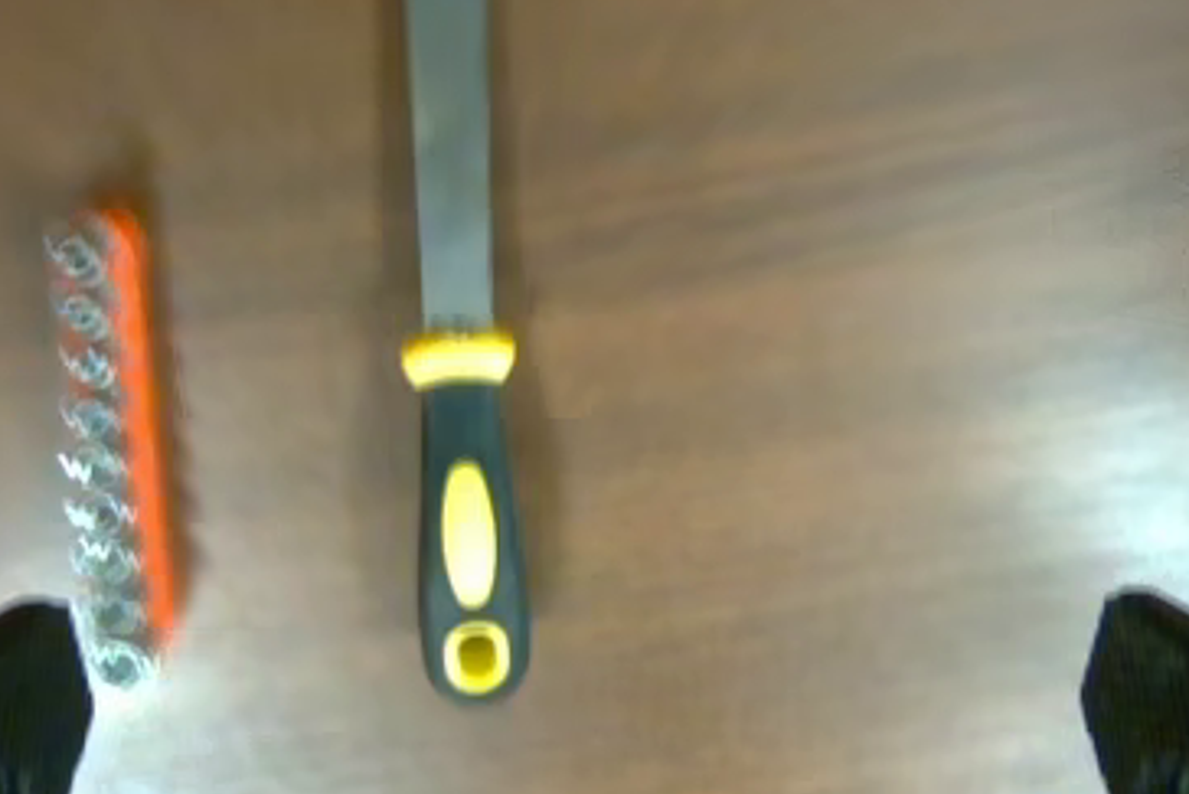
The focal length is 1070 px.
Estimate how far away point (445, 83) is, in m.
0.23
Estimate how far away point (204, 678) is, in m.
0.29
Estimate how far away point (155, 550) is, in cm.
26.4
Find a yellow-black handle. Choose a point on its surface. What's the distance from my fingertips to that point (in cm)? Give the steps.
Where the fingertips would meet: pixel (584, 652), depth ≈ 9.5 cm
Yellow-black handle: pixel (455, 361), depth ≈ 24.4 cm
Forward = object depth − fingertip depth = 24.4 − 9.5 = 14.9 cm
Right of the fingertips ≈ -3.1 cm
Down from the fingertips ≈ -1.4 cm
Total distance = √(forward² + right² + down²) = √(14.9² + (-3.1)² + (-1.4)²) = 15.3 cm
